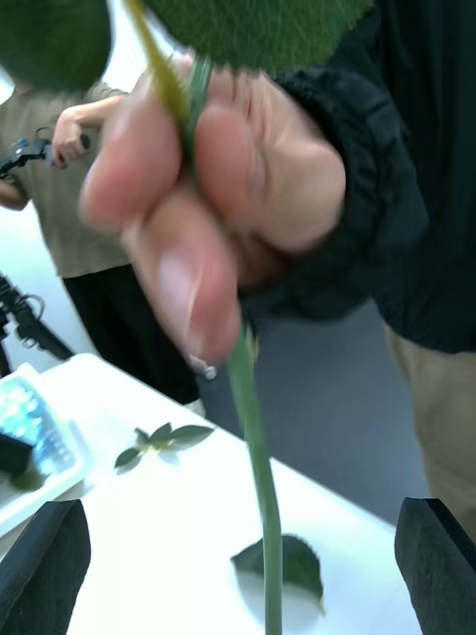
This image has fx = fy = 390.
Query: quick q: point (105, 470) under 280 mm from the cam?
Result: No.
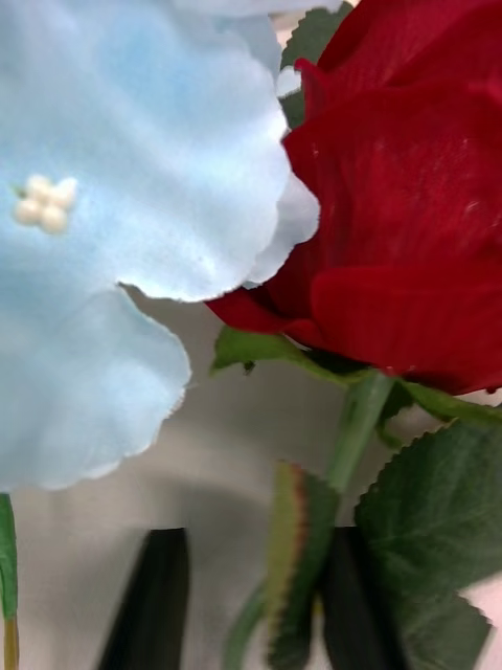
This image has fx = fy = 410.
Query: quick q: point (161, 445) under 200 mm from the cam?
Result: Yes.
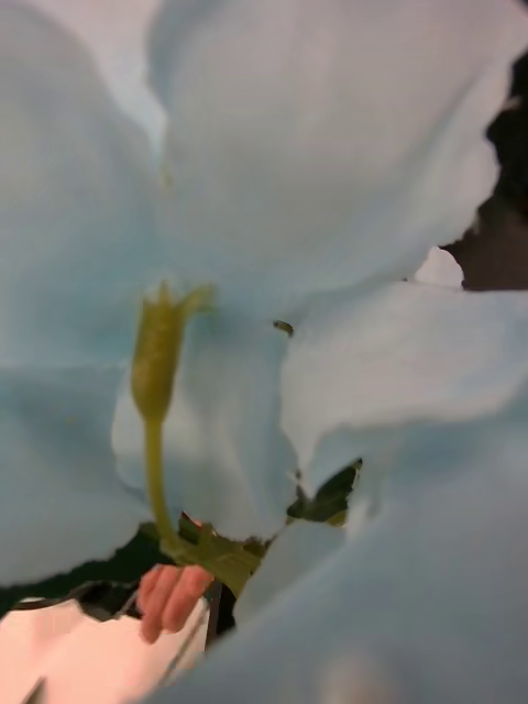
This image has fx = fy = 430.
Query: quick q: point (81, 681) under 200 mm from the cam?
Result: No.
